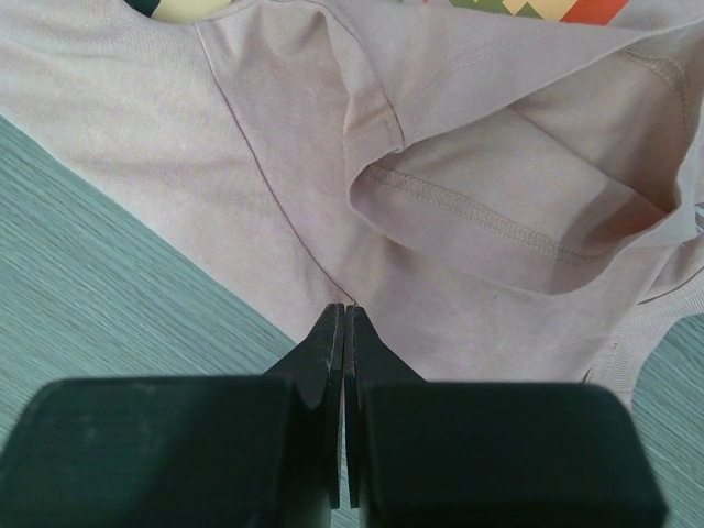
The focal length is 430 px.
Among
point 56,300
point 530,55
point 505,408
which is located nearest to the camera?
point 505,408

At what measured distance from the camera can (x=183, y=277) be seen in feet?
0.649

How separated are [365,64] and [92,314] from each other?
6.59 inches

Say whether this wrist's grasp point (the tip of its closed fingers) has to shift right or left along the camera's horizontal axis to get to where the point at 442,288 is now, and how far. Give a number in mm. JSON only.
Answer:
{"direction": "right", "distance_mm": 41}

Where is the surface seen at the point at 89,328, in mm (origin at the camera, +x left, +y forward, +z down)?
(127, 205, 31)

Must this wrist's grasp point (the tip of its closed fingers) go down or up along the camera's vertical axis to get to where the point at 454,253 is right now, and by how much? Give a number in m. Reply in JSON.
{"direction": "up", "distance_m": 0.022}

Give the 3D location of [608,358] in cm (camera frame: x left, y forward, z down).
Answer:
(-11.6, 19.4, 4.3)

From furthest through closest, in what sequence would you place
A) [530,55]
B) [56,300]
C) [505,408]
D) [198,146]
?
[56,300] > [198,146] > [530,55] > [505,408]

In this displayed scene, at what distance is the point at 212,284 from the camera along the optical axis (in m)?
0.199

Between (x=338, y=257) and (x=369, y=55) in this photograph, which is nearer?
(x=369, y=55)

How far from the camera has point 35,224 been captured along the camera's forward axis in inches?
7.61

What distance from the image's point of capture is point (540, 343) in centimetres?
18.7

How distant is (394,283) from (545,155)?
0.259 ft

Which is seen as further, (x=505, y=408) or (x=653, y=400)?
(x=653, y=400)

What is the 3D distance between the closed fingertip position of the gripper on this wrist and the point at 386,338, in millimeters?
48

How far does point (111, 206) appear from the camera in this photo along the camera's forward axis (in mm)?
190

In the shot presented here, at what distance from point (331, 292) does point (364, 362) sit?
96 millimetres

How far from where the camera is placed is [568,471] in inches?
1.22

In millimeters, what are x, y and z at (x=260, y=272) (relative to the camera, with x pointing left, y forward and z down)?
(41, 187, 4)

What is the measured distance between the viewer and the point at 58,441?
0.032 meters

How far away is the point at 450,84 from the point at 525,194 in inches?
2.10

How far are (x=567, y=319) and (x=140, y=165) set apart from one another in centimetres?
19.0

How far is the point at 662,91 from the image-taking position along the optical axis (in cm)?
16.1

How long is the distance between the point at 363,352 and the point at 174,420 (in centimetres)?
6.8

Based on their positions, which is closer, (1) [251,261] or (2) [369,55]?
(2) [369,55]

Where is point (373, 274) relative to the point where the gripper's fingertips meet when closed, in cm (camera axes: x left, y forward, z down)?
(-1.1, 3.5, -1.3)

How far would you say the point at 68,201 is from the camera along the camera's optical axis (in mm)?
190
